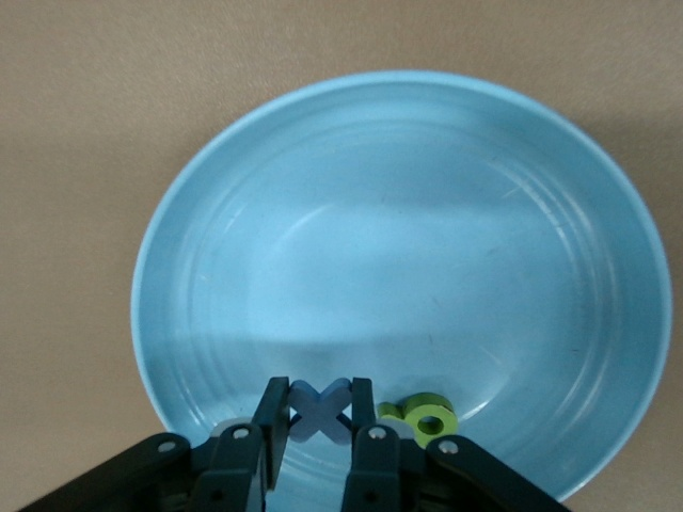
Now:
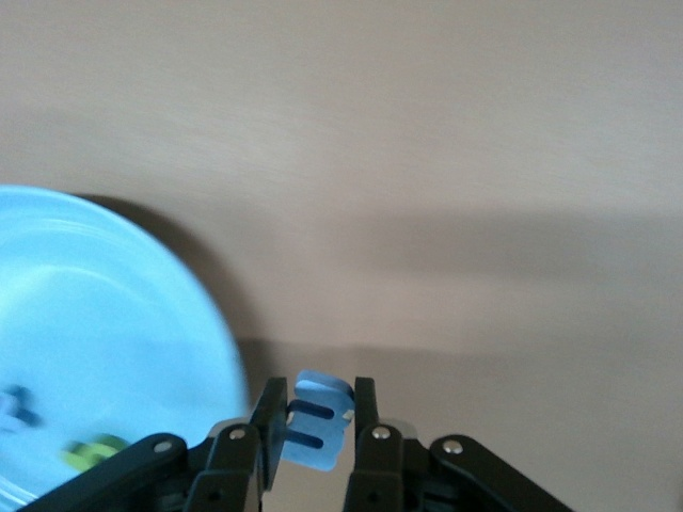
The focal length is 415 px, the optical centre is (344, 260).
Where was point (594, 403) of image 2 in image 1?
out of view
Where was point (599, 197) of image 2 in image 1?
out of view
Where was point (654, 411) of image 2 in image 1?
out of view
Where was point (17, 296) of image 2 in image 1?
[331, 235]
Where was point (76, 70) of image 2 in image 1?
out of view
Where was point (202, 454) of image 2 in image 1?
on the gripper
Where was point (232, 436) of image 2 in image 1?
on the gripper
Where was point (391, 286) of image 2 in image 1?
out of view
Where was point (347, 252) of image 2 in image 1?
out of view
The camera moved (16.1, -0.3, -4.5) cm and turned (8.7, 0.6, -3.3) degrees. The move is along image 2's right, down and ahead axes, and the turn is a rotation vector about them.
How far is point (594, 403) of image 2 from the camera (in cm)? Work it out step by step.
Match in image 1: out of view, so can't triangulate
Depth by eye ≈ 20.6 cm
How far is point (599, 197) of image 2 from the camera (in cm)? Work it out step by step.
Match in image 1: out of view, so can't triangulate
Depth by eye ≈ 19.0 cm
